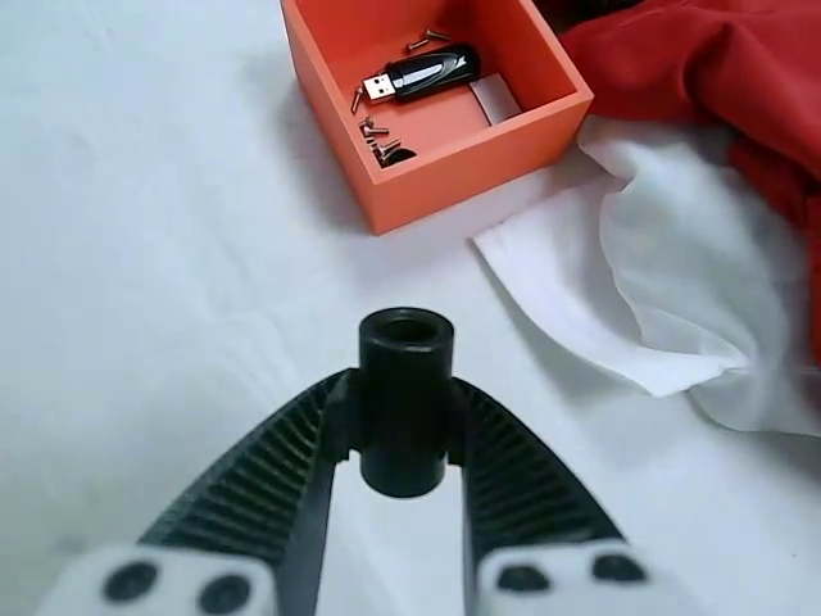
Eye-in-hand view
Input: Find the distance between the black cylindrical sleeve near (407, 353) and the camera. No need to be exact.
Output: ~5 inches
Input: In this image, is the black cylindrical sleeve near (407, 353) narrower than 2 inches? (yes/no)
Output: Yes
